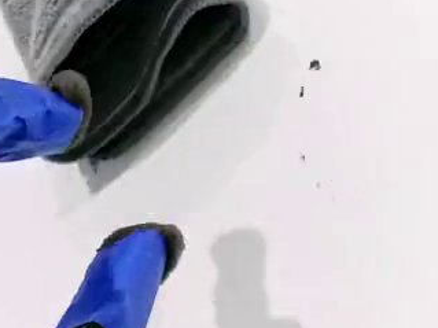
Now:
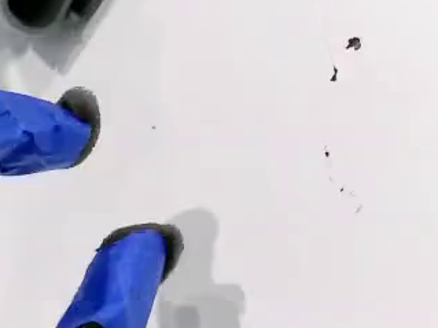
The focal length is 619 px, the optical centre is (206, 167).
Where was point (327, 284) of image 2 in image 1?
[337, 277]
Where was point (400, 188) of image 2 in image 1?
[386, 201]
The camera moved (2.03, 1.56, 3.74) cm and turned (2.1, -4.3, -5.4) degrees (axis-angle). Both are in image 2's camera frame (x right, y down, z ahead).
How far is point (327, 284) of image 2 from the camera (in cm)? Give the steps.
In image 1: (337, 277)
Lens distortion: small
With the camera's turn undone = (337, 277) rotated by (-2.1, 4.3, 5.4) degrees = (375, 317)
Disparity in x = 375 - 327 = 48 px
Pixels from centre = 375 - 206 = 169 px
Depth = (focal length * move right - pixels from centre * move ahead) / disparity = (619 * 2.03 - 169 * 3.74) / 48 = (1256.57 - 632.06) / 48 = 624.51 / 48 = 13.0 cm
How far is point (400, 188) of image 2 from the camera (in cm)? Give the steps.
In image 1: (386, 201)
Lens distortion: small
With the camera's turn undone = (386, 201) rotated by (-2.1, 4.3, 5.4) degrees = (433, 244)
Disparity in y = 244 - 188 = 56 px
Pixels from centre = 244 - 167 = 77 px
Depth = (focal length * move down - pixels from centre * move ahead) / disparity = (619 * 1.56 - 77 * 3.74) / 56 = (965.64 - 287.98) / 56 = 677.66 / 56 = 12.1 cm
